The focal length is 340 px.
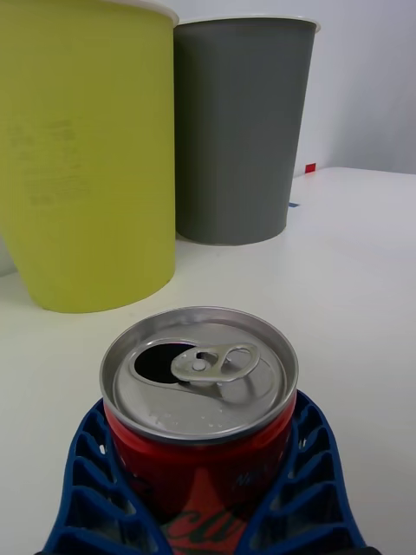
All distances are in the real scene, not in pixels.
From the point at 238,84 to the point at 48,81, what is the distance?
0.622 feet

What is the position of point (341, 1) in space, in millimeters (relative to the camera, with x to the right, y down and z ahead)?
(256, -527, 640)

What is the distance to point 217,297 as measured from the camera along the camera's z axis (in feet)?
1.052

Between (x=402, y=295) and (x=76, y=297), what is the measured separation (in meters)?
0.291

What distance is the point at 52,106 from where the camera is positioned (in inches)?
8.72

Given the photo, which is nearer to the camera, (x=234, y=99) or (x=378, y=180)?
(x=234, y=99)

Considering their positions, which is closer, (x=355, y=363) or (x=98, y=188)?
(x=355, y=363)

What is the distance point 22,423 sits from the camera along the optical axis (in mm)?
205

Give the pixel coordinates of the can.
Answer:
(202, 408)

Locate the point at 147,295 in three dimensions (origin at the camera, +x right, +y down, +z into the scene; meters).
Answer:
(-0.057, 0.015, 0.332)

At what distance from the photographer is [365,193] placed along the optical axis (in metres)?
0.591

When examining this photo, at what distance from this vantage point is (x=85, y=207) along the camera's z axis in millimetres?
263

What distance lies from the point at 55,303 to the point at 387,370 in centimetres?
27.5

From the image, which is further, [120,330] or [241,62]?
[241,62]

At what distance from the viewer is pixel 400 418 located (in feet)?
0.617

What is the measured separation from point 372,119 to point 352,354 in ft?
2.706

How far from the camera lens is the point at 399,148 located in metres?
1.002

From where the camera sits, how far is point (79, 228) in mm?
270
